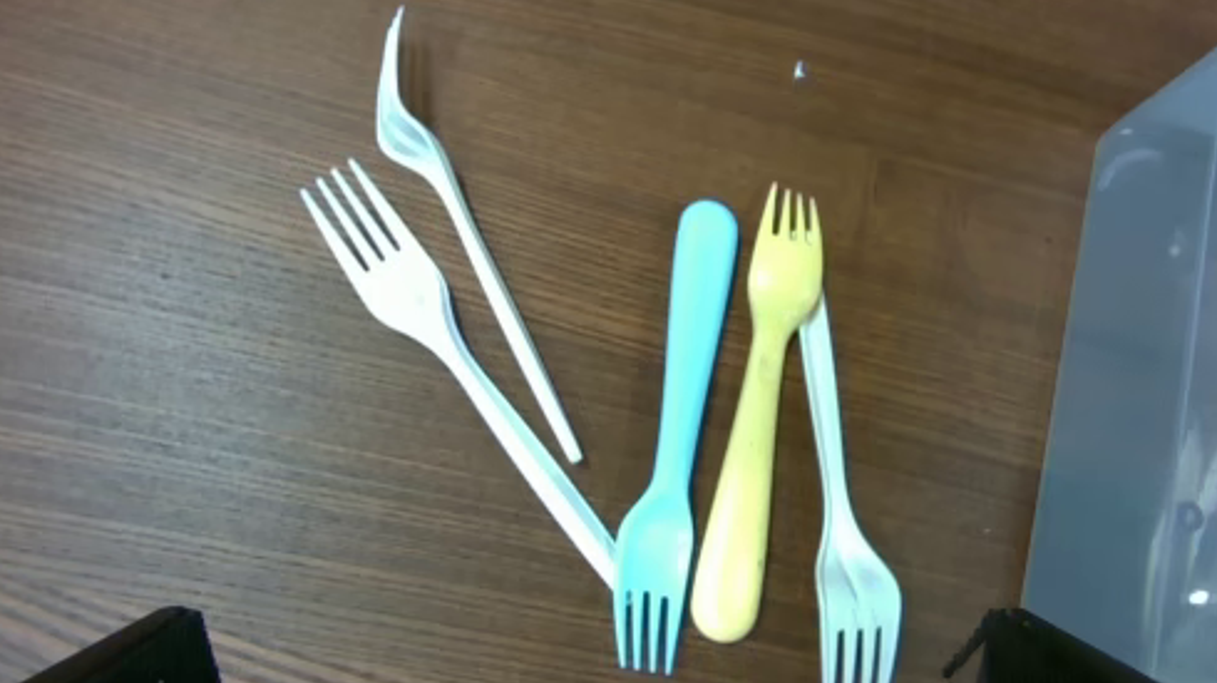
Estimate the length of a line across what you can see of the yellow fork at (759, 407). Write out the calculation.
Real size ≈ 15.9 cm
Edge pixels: (714, 640), (801, 197)
Size in the image = sqrt((801 - 714)^2 + (640 - 197)^2) = 451 px
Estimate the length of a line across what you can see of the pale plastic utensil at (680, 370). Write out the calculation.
Real size ≈ 15.9 cm
Edge pixels: (636, 670), (705, 203)
Size in the image = sqrt((705 - 636)^2 + (670 - 203)^2) = 472 px
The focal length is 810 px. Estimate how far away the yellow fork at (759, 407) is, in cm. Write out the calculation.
Depth = focal length * real size / size in the image = 810 * 15.9 / 451 = 28.6 cm
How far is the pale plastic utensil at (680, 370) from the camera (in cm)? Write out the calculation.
Depth = focal length * real size / size in the image = 810 * 15.9 / 472 = 27.3 cm
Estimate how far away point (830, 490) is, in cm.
27.1
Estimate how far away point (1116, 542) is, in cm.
25.2
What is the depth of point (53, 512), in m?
0.247
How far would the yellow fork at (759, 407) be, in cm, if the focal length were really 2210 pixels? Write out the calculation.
Depth = focal length * real size / size in the image = 2210 * 15.9 / 451 = 77.9 cm
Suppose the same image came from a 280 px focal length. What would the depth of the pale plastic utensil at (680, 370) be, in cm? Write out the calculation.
Depth = focal length * real size / size in the image = 280 * 15.9 / 472 = 9.4 cm
